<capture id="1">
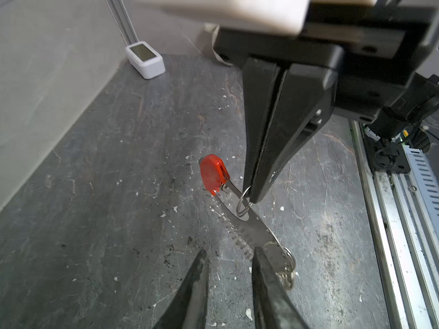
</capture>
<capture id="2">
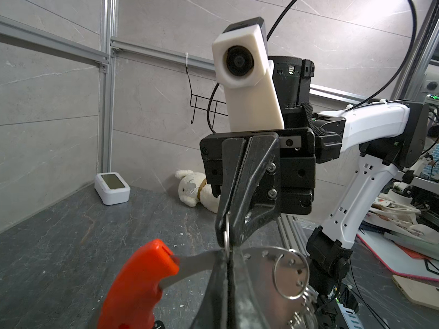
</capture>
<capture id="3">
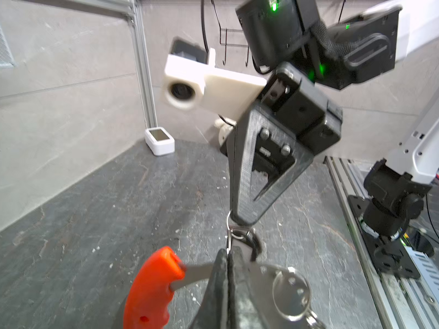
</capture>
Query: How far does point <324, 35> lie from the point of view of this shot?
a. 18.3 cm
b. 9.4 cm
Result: a
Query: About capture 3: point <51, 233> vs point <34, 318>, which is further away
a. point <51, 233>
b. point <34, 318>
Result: a
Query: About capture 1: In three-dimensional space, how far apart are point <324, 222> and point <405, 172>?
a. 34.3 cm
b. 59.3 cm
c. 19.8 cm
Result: c
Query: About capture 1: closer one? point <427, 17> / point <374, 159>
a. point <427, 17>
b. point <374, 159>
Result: a
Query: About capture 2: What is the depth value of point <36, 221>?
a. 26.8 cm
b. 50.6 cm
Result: b
